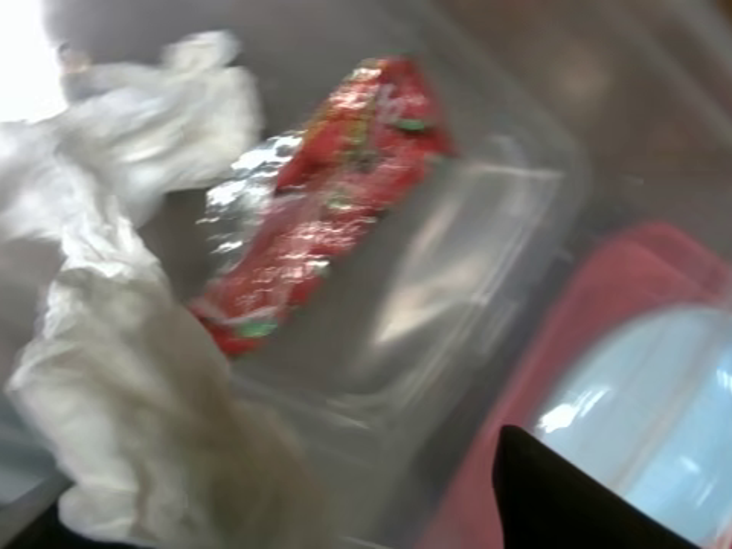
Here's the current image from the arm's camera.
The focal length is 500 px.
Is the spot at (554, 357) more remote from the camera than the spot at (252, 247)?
yes
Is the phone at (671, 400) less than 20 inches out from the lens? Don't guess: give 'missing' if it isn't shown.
missing
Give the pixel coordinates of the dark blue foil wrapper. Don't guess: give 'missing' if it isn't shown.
missing
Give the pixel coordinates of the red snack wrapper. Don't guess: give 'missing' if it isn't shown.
(327, 200)
